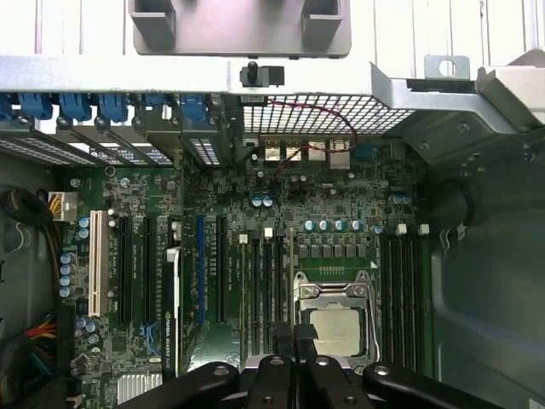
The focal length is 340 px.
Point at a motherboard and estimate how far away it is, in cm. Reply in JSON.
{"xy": [190, 259], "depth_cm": 24.2}
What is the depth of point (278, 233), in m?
0.278
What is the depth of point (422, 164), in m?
0.309
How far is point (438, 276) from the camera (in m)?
0.299
